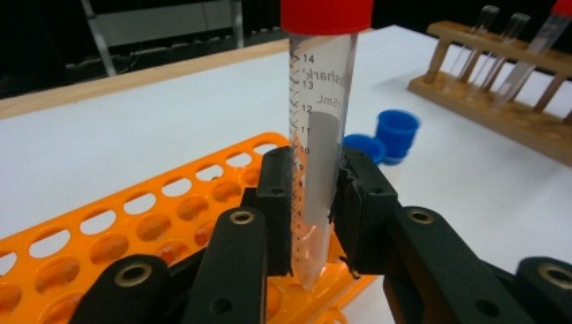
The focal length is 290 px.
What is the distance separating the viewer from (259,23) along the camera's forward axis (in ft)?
7.625

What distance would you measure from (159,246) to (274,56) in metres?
0.387

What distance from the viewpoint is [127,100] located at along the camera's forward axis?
34.7 centimetres

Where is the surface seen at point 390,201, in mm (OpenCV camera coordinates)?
(26, 10, 72)

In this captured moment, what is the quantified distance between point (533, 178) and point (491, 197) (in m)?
0.061

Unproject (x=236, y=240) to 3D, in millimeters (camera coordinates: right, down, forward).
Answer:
(-11, 17, 63)

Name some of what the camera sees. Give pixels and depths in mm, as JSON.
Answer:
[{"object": "orange rack", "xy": [155, 208], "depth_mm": 166}, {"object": "red cap", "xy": [327, 14], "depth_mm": 55}]

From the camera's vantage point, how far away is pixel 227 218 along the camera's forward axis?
0.072 meters

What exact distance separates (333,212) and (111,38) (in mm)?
1758

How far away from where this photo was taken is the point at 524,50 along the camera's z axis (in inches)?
11.40

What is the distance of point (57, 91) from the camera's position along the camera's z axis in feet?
1.293

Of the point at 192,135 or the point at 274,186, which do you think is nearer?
the point at 274,186

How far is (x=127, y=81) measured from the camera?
42.4 cm

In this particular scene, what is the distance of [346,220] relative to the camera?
83mm

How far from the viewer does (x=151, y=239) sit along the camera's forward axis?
15.7 cm

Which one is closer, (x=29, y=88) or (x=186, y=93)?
(x=186, y=93)

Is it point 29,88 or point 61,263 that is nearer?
point 61,263

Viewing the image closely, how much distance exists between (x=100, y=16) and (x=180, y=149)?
4.943 feet
